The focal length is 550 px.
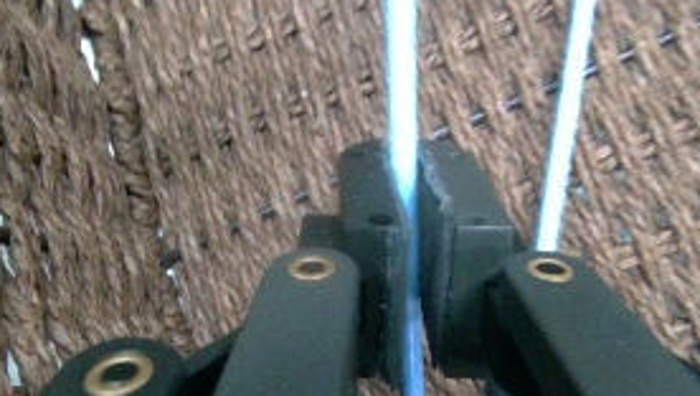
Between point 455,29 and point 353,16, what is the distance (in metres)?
0.030

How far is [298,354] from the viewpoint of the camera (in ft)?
0.204

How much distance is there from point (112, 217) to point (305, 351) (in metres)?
0.095

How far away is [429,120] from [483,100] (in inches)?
0.65

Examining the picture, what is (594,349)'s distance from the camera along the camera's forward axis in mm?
62

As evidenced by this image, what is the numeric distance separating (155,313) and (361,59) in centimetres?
9.2

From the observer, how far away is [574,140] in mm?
156

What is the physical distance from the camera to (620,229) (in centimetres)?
15.1

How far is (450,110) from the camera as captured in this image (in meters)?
0.160

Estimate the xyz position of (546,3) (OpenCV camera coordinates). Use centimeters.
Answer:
(5.8, -5.7, 16.4)

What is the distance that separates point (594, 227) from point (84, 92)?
14.5 cm

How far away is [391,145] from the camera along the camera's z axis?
0.361ft

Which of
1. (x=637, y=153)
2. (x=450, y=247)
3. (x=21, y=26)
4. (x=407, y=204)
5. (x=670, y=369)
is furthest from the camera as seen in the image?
(x=637, y=153)

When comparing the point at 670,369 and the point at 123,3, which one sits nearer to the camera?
the point at 670,369

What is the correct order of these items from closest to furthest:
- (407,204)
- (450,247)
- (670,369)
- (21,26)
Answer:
(670,369), (450,247), (407,204), (21,26)

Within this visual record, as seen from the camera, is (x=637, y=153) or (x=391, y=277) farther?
(x=637, y=153)

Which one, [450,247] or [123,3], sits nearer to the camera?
[450,247]

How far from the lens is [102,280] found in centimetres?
12.2

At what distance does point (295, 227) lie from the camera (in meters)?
0.157

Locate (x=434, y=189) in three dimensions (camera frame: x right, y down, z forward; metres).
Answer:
(0.015, -0.001, 0.096)

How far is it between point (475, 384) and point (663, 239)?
2.60 inches

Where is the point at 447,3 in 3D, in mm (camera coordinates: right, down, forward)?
(29, -57, 165)

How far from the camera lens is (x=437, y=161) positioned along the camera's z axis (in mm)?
108
